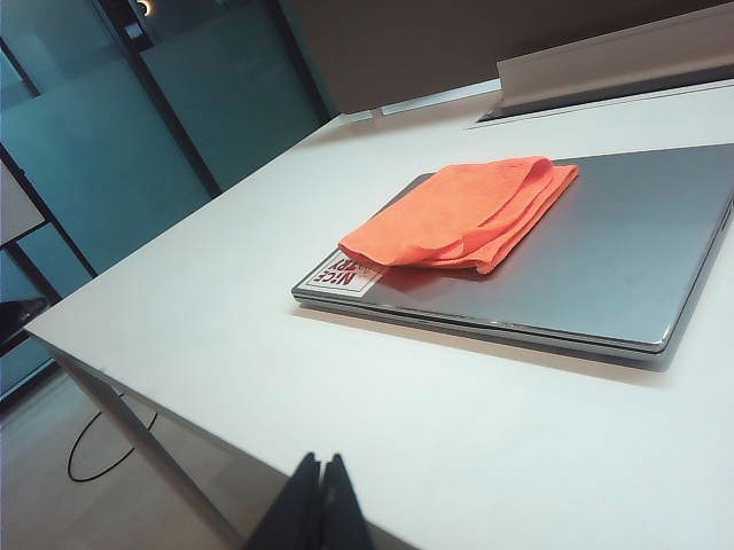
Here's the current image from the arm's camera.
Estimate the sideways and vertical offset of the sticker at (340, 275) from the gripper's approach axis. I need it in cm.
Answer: 2.9 centimetres left, 16.8 centimetres down
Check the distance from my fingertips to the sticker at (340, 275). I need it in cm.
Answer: 38.1 centimetres
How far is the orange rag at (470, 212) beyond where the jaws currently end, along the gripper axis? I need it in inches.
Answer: 13.4 inches
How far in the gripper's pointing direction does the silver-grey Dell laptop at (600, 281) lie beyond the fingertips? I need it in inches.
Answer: 8.4 inches
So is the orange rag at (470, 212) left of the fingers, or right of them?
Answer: right
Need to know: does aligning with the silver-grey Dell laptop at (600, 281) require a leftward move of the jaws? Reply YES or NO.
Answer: NO
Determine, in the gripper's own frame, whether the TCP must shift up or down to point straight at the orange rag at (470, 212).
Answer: down
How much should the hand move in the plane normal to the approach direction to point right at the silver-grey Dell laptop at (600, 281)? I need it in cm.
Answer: 14.4 centimetres right, 9.1 centimetres down
